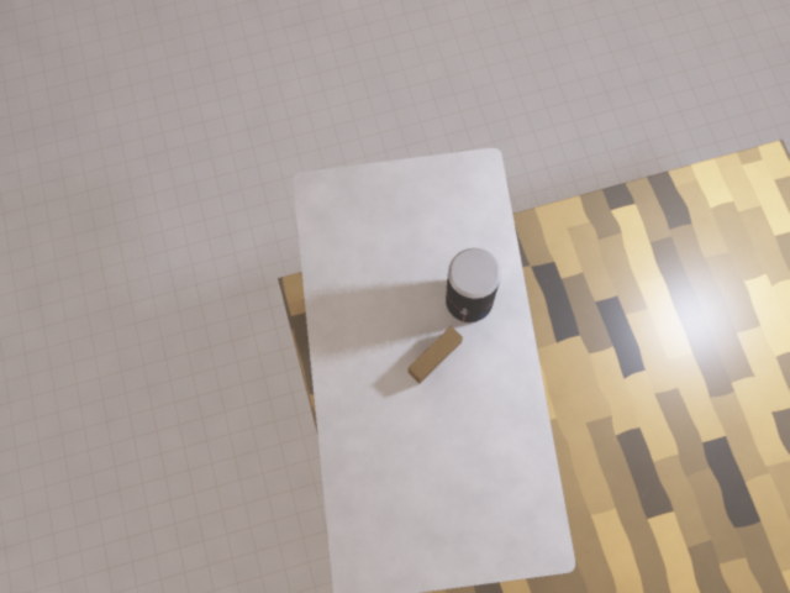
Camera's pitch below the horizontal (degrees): 73
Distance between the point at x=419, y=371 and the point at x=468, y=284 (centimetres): 14
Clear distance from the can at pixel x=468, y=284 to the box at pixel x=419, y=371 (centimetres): 2
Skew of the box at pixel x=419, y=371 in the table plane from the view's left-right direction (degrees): 45
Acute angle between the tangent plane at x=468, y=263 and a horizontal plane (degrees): 0
